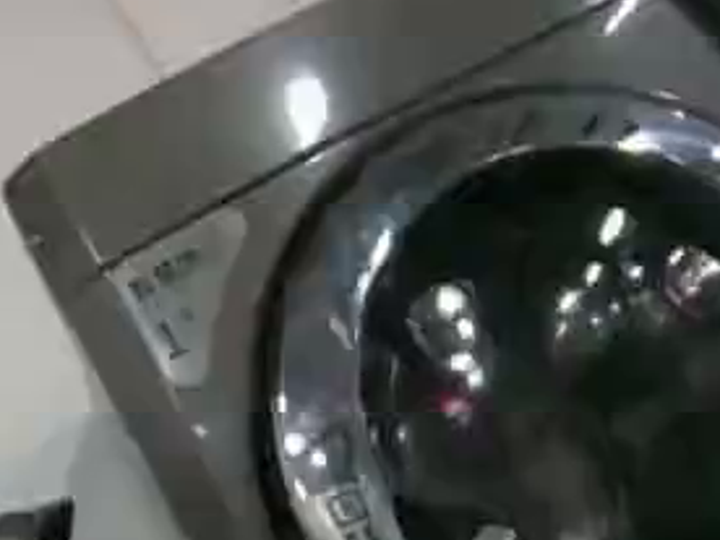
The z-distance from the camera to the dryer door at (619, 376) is 78.8 centimeters.
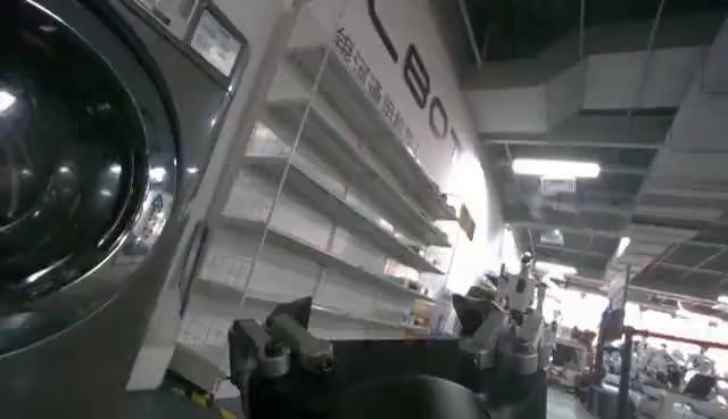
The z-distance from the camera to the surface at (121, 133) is 65.8 centimeters.
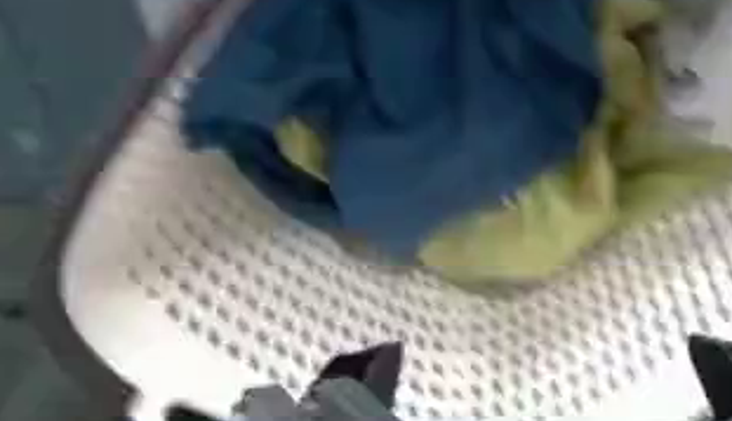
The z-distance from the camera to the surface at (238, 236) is 45.8 centimeters.
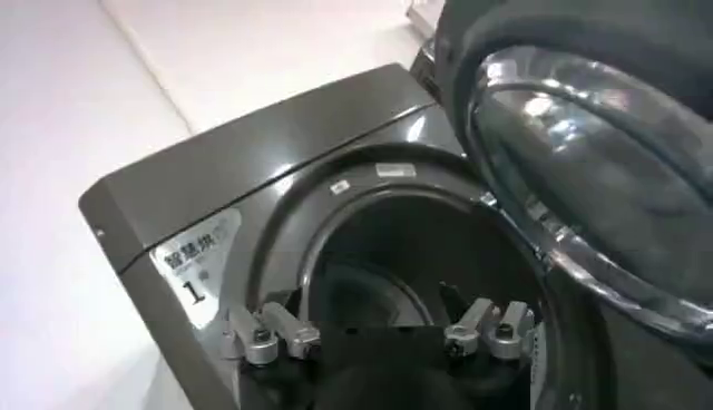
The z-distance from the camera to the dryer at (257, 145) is 58.2 centimeters.
